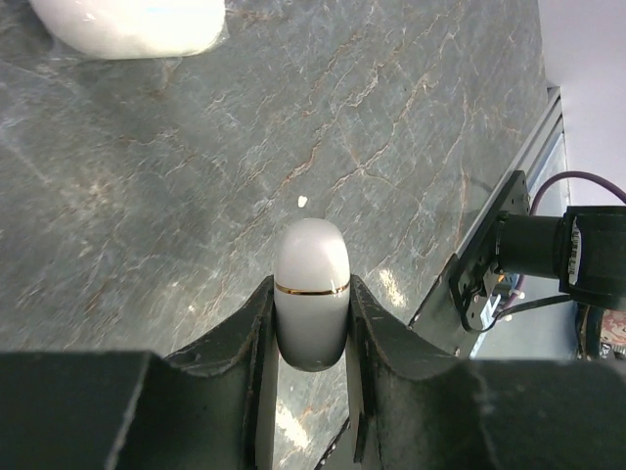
[request] depth of the rounded white earbud at <311, 266>
(Unit: inches) Don't use digits.
[reply] four inches
